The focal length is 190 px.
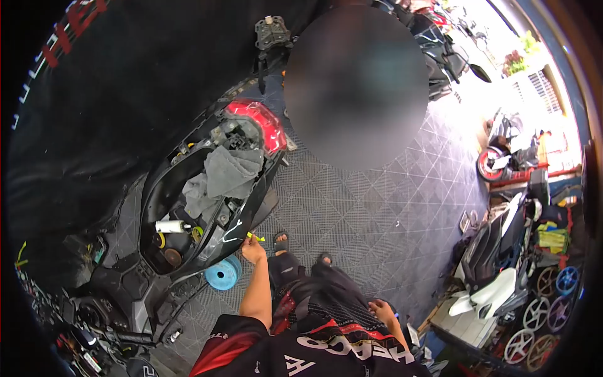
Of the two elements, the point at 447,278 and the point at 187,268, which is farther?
the point at 447,278

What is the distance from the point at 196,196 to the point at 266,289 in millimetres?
482

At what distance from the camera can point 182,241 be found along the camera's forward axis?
81.5 centimetres

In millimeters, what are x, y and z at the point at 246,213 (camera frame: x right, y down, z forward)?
(-233, 104, 778)

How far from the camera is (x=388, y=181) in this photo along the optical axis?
1.684m

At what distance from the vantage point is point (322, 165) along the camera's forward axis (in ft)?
5.178

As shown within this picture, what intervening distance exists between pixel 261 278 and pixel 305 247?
953 mm

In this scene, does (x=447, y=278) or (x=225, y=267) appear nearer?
(x=225, y=267)

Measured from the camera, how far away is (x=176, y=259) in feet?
2.596

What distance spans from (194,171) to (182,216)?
24.4 centimetres

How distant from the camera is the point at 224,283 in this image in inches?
44.84

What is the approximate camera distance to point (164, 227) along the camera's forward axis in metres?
0.756

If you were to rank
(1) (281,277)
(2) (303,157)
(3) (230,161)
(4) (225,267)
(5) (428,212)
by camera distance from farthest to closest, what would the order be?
1. (5) (428,212)
2. (2) (303,157)
3. (4) (225,267)
4. (1) (281,277)
5. (3) (230,161)

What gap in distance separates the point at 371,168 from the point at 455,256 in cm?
157.1

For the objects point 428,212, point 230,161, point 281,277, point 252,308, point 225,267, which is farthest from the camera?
point 428,212

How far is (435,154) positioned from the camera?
72.35 inches

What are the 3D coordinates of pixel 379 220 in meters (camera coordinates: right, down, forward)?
(0.678, 0.278, 1.599)

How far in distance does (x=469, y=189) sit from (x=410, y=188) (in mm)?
1300

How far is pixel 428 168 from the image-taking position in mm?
1799

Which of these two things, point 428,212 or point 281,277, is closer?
point 281,277

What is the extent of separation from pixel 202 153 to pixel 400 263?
1.820 m

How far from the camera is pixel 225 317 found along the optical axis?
0.322m

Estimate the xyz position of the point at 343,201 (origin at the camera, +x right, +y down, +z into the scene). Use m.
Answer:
(0.341, 0.102, 1.573)
